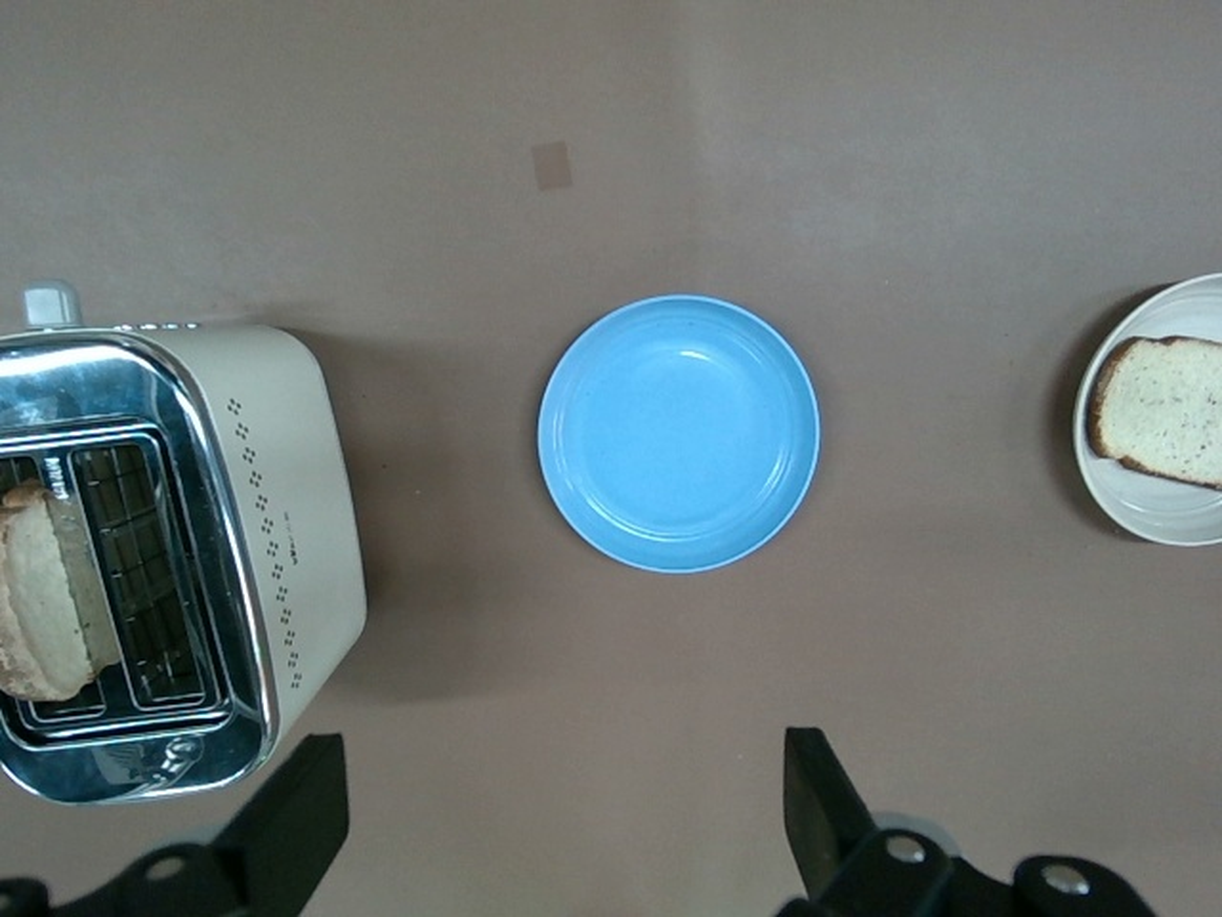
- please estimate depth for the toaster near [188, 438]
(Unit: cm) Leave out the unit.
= 35.5
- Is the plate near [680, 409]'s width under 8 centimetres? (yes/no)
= no
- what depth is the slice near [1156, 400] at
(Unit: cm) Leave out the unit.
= 53.0
